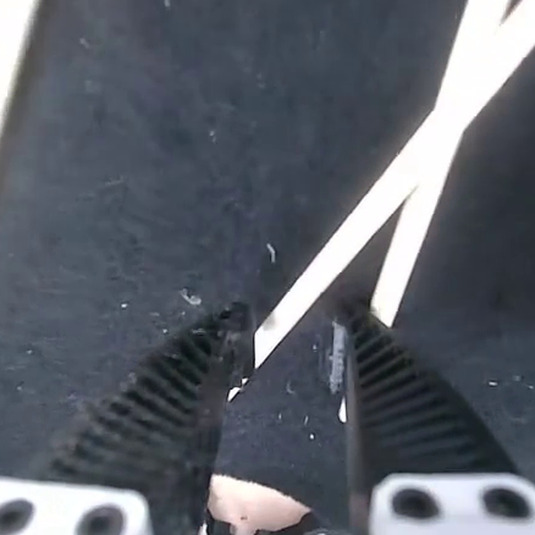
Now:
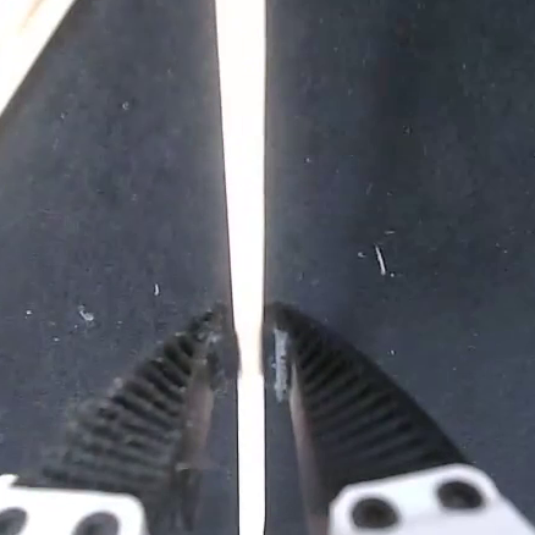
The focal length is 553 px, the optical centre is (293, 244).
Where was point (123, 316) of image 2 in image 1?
[235, 286]
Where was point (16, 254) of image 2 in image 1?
[88, 238]
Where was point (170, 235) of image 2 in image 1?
[267, 174]
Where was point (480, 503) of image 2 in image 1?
on the gripper
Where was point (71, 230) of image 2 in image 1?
[142, 195]
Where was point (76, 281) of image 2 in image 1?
[167, 256]
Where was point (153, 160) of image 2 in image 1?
[219, 76]
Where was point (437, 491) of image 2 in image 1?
on the gripper
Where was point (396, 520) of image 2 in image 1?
on the gripper
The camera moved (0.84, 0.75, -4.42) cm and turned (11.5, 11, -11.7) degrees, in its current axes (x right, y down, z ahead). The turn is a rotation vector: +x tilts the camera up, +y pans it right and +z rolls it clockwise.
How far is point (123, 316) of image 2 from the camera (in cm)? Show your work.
Same point in image 1: (235, 286)
Lens distortion: small
Without the rotation = (235, 286) rotated by (-11.5, -11, 11.7) degrees = (100, 379)
Parallax in y = 379 − 316 = 63 px
Pixels from centre = 379 − 244 = 135 px
Depth = (focal length × move down − pixels from centre × move ahead) / parallax = (553 × 0.75 − 135 × (-4.42)) / 63 = (414.75 − (-596.7)) / 63 = 1011.45 / 63 = 16.1 cm
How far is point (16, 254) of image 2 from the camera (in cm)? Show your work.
Same point in image 1: (88, 238)
Lens distortion: small
Without the rotation = (88, 238) rotated by (-11.5, -11, 11.7) degrees = (-52, 297)
Parallax in x = -52 − 16 = -68 px
Pixels from centre = -52 − 293 = -345 px
Depth = (focal length × move right − pixels from centre × move ahead) / parallax = (553 × 0.84 − (-345) × (-4.42)) / (-68) = (464.52 − 1524.9) / (-68) = -1060.38 / (-68) = 15.6 cm
